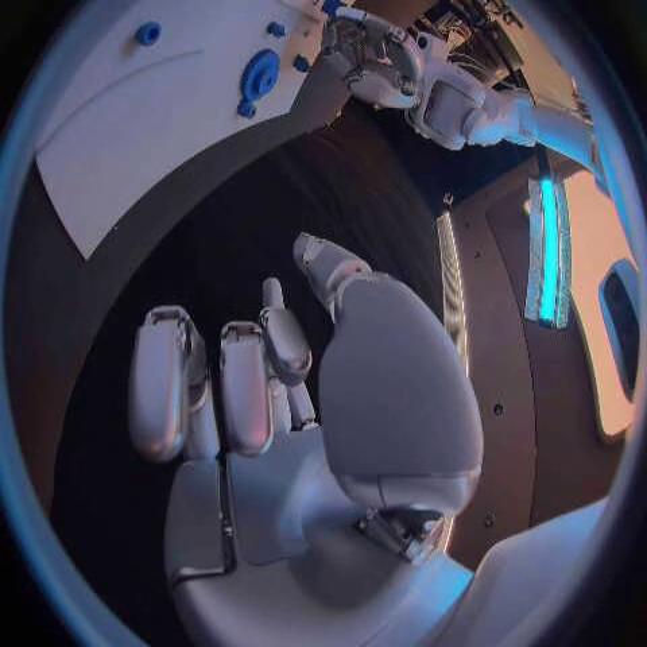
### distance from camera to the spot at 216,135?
About 16.7cm.

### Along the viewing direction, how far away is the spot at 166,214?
Maybe 18.3cm.

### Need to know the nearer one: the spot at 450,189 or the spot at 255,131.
The nearer one is the spot at 255,131.

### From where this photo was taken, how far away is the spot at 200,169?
It's roughly 19.1cm from the lens.

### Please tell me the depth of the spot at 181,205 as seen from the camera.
Maybe 20.4cm.

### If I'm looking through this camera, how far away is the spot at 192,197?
That's 21.8cm.

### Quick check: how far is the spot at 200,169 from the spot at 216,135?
About 4.7cm apart.

